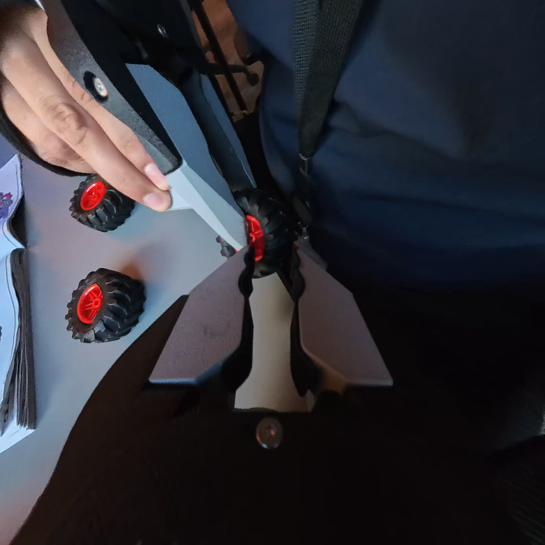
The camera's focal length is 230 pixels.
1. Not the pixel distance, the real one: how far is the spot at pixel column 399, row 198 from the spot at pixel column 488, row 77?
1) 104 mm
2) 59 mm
2
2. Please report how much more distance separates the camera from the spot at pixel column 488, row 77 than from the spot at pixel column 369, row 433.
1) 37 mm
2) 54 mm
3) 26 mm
1
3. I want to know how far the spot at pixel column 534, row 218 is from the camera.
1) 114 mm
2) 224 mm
1
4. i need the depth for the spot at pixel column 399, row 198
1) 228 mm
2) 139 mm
2
